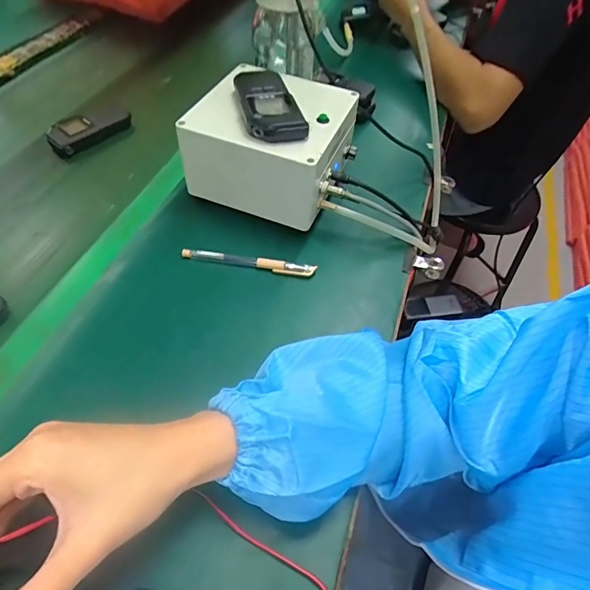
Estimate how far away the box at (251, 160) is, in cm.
50.5
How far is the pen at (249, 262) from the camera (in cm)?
45.9
